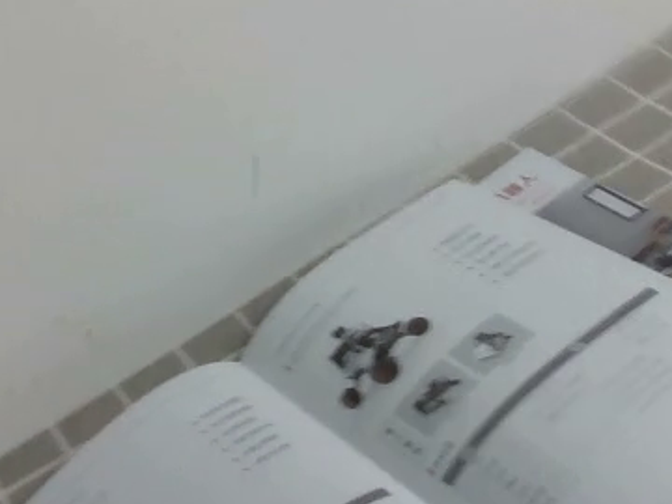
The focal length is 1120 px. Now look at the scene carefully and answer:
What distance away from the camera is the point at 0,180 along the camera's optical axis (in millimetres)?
584

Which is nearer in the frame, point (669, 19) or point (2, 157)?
point (2, 157)

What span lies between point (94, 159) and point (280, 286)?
7.67 inches

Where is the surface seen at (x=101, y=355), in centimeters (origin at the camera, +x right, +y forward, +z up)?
(-14.6, 69.6, -6.5)

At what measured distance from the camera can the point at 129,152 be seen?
2.039 ft

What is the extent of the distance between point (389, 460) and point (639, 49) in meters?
0.389

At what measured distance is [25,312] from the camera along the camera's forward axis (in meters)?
0.644

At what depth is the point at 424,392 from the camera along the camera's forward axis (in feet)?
2.196

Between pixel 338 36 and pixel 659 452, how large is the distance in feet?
0.965

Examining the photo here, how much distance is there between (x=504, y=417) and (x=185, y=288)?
21.3 cm

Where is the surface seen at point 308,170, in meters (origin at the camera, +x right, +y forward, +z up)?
(-0.017, 0.710, 0.051)

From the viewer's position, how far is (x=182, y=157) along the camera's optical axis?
646 millimetres

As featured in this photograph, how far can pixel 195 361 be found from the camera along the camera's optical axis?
0.736m

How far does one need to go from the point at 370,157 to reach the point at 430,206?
0.281ft

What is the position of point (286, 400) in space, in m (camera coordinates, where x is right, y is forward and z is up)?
(-0.030, 0.686, -0.091)

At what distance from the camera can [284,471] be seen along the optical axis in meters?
0.635

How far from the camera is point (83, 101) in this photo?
587 millimetres

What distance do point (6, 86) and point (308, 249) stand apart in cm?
25.3

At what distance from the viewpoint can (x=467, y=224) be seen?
776mm
